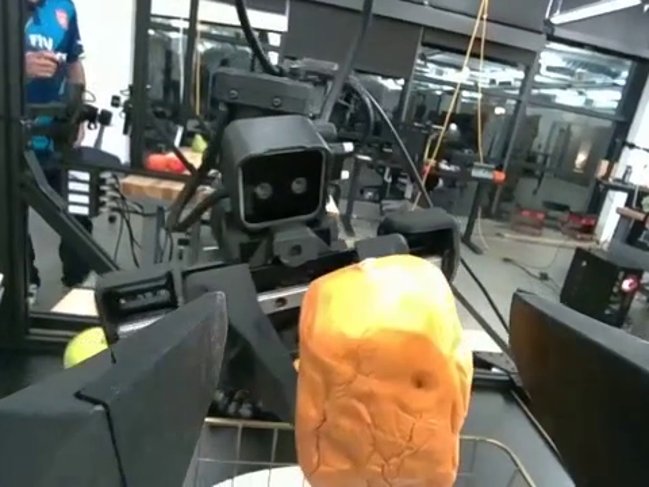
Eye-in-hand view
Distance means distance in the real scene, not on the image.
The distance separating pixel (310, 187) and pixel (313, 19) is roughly 4.12 m.
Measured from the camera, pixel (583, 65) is 4.48 m away.
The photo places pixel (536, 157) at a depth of 4.75 m.
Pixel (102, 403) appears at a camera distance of 0.06 m.
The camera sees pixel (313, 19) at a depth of 3.85 m.
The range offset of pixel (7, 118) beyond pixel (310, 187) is 0.28 m.
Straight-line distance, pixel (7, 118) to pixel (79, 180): 1.22 m.
